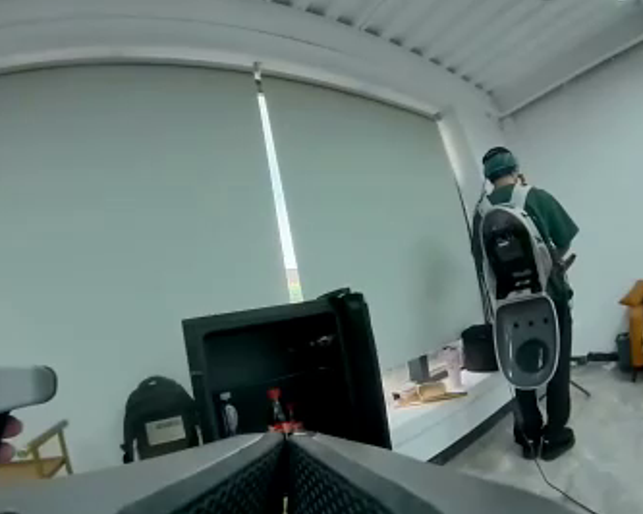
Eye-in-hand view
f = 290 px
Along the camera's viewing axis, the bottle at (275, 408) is 67.1 centimeters out.
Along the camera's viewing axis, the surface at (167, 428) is 86.2 centimeters out.
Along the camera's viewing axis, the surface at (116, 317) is 102.6 centimeters out.
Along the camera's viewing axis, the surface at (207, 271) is 127.0 centimeters out.
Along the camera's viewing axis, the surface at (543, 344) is 123.5 centimeters out.
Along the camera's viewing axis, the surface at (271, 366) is 87.0 centimeters out.
